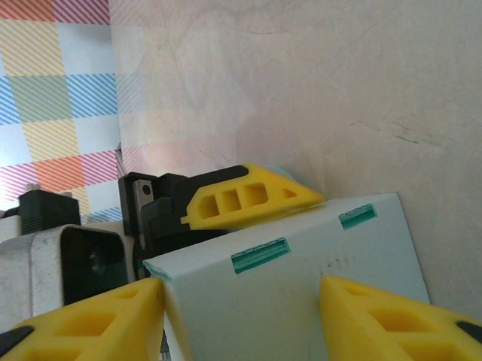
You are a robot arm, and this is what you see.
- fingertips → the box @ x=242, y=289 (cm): 1.0
